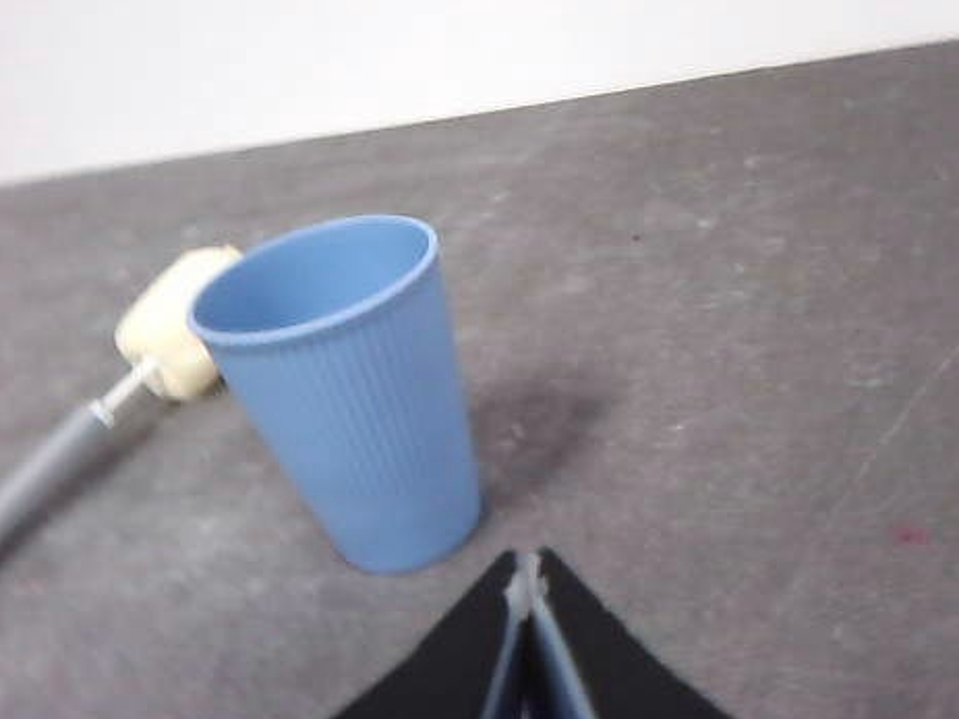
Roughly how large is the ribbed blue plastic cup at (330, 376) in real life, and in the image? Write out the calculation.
True size ≈ 12.2 cm
Edge pixels: (305, 229), (363, 568)
Apparent size = √((363 - 305)² + (568 - 229)²) = 344 px
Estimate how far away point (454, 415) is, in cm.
31.5
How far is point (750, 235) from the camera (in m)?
0.485
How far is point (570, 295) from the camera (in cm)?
47.8
